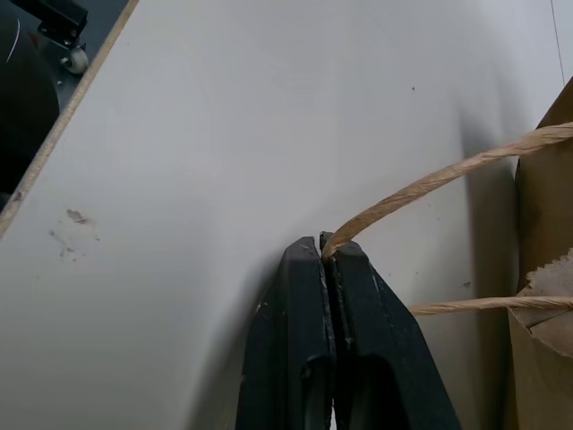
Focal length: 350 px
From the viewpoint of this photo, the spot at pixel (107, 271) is 3 in away.
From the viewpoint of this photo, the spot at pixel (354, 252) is 3 in away.
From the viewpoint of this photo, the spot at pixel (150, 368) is 3 in away.
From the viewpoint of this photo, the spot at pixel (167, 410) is 3 in away.
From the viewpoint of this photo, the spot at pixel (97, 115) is 3 in away.
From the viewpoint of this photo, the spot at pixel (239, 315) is 3 in away.
